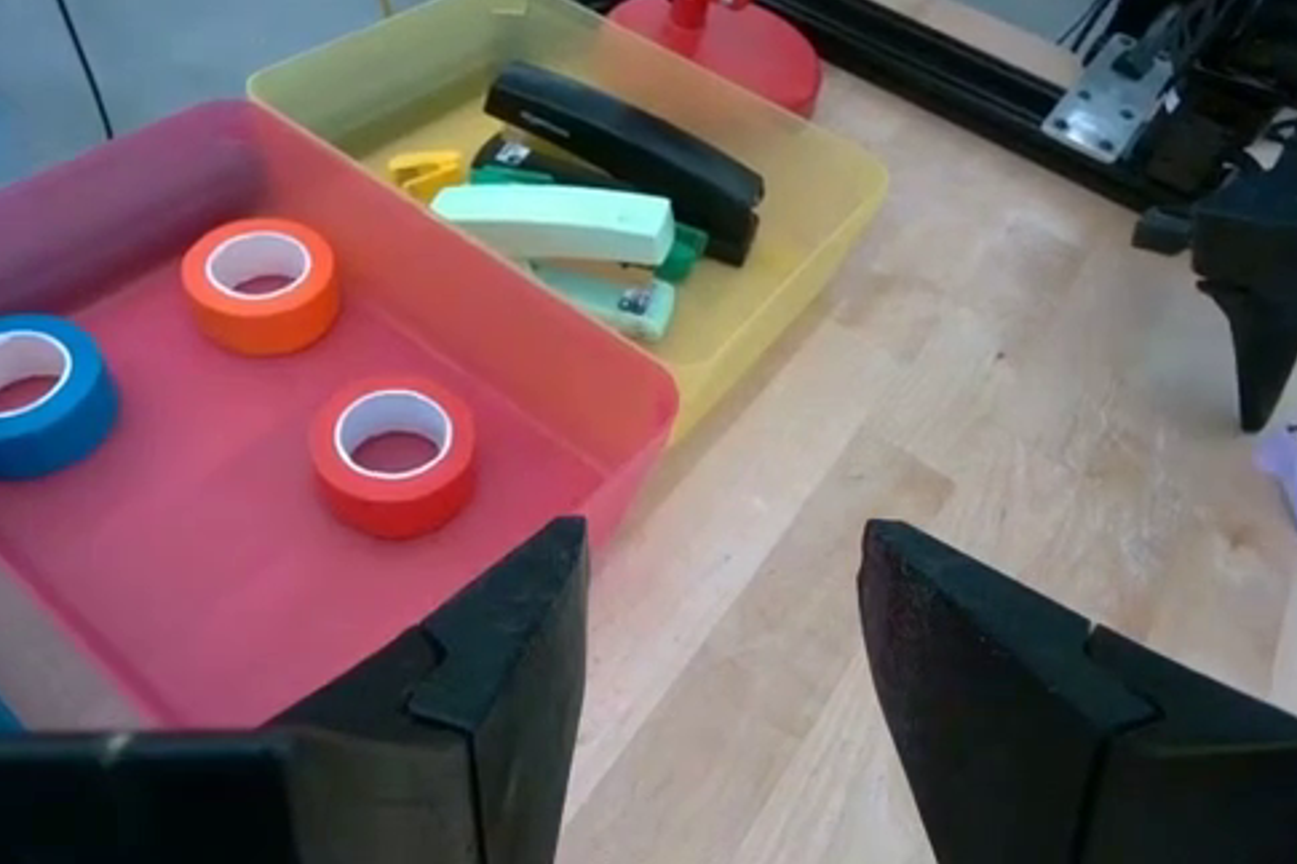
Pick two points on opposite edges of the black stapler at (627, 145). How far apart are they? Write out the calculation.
True span ~ 15.0 cm
Opposite edges: (504, 67), (754, 227)
Span in pixels = sqrt((754 - 504)**2 + (227 - 67)**2) = 297 px
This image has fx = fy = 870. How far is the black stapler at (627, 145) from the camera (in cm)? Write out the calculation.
Depth = focal length * true span / span in pixels = 870 * 15.0 / 297 = 43.9 cm
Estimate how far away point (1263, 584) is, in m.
0.371
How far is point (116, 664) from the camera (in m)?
0.283
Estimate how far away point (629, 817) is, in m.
0.277
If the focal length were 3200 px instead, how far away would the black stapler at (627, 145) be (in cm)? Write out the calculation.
Depth = focal length * true span / span in pixels = 3200 * 15.0 / 297 = 161.6 cm
